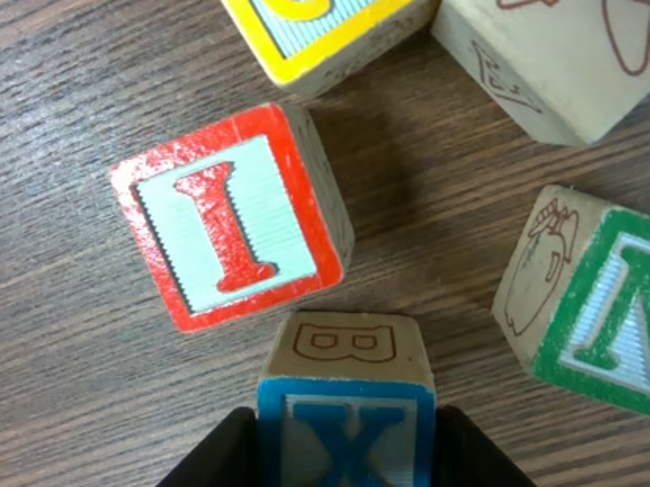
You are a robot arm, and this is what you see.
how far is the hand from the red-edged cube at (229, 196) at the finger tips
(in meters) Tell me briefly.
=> The gap between the jaw tips and the red-edged cube at (229, 196) is about 0.049 meters.
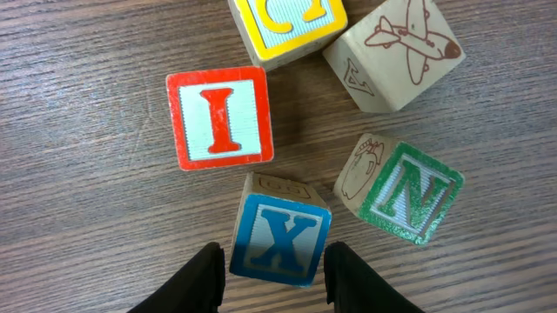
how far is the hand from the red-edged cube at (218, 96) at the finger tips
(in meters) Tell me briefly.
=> The gap between the jaw tips and the red-edged cube at (218, 96) is about 0.056 meters.
